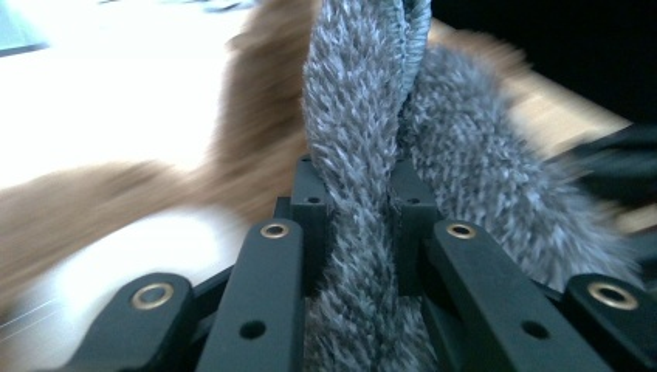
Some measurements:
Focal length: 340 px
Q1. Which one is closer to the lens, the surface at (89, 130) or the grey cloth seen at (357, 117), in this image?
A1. the grey cloth seen at (357, 117)

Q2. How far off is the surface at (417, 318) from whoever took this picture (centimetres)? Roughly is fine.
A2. approximately 9 cm

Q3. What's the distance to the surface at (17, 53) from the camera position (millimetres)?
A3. approximately 326 mm

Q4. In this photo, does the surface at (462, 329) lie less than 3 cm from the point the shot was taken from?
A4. no

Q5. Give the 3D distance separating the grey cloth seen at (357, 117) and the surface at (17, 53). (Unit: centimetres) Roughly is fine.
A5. approximately 40 cm

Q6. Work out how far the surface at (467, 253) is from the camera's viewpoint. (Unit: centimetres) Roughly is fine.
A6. approximately 7 cm

